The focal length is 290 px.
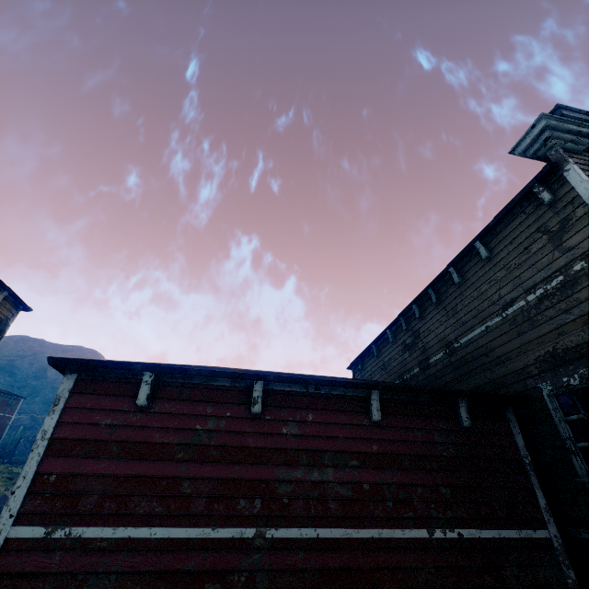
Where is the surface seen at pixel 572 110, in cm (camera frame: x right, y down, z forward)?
(637, -420, 674)

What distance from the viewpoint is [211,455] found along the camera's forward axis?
4453mm

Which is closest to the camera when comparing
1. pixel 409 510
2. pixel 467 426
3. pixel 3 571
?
pixel 3 571

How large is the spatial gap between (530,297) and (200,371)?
269 inches

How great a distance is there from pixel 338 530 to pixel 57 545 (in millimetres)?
3609

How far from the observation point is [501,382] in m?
6.72

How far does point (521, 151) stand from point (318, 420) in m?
7.23

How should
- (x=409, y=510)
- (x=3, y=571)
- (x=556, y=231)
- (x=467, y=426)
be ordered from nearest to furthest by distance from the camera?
1. (x=3, y=571)
2. (x=409, y=510)
3. (x=467, y=426)
4. (x=556, y=231)

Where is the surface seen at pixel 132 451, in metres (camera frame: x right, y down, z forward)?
(-2.36, 2.28, 4.29)

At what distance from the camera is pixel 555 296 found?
5.77m

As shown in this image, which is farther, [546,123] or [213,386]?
[546,123]

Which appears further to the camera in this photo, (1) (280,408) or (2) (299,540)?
(1) (280,408)

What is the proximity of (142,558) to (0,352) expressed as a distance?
289ft

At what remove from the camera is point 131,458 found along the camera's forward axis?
4.24 m

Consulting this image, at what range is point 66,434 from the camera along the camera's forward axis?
4.24m

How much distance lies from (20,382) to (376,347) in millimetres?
75529

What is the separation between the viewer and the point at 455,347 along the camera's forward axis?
830cm

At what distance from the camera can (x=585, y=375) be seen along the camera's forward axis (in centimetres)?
507

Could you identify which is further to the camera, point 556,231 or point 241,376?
point 556,231

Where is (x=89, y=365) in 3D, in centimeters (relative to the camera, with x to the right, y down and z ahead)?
(-319, 111, 459)

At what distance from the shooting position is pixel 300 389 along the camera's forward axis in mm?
5238

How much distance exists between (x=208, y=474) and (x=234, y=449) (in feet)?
1.55

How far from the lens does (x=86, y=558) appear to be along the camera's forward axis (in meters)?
3.61
